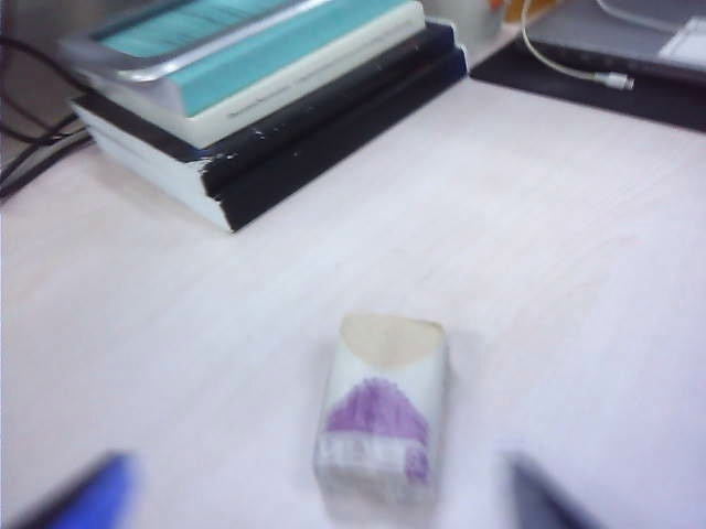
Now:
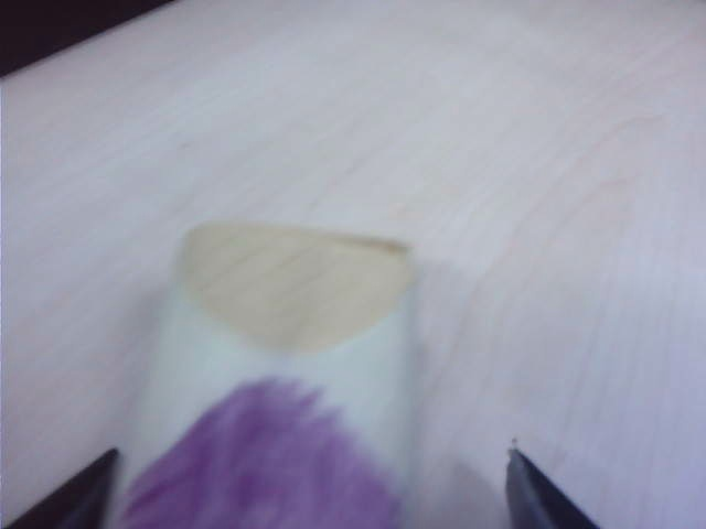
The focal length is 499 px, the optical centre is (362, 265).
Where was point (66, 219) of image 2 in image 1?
[282, 307]
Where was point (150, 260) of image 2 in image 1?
[322, 328]
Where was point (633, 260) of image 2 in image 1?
[592, 332]
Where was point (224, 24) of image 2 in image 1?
[357, 185]
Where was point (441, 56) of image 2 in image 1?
[491, 198]
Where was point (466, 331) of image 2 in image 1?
[482, 368]
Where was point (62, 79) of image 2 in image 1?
[272, 227]
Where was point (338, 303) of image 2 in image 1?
[406, 349]
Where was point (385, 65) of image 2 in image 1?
[454, 207]
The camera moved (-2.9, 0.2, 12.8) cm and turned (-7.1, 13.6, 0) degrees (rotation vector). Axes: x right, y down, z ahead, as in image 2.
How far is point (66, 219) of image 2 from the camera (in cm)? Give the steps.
Same point in image 1: (282, 307)
Lens distortion: small
With the camera's turn undone = (282, 307) rotated by (7.1, -13.6, 0) degrees = (153, 246)
Parallax in x = 153 - 66 = 87 px
Pixels from centre = 153 - 362 = -209 px
Depth = (focal length · move right - pixels from centre · move ahead) / parallax = (499 · (-2.9) - (-209) · 12.8) / 87 = (-1447.1 - (-2675.2)) / 87 = 1228.1 / 87 = 14.1 cm
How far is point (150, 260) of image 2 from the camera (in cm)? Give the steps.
Same point in image 1: (322, 328)
Lens distortion: small
With the camera's turn undone = (322, 328) rotated by (7.1, -13.6, 0) degrees = (199, 267)
Parallax in x = 199 - 150 = 49 px
Pixels from centre = 199 - 362 = -163 px
Depth = (focal length · move right - pixels from centre · move ahead) / parallax = (499 · (-2.9) - (-163) · 12.8) / 49 = (-1447.1 - (-2086.4)) / 49 = 639.3 / 49 = 13.0 cm
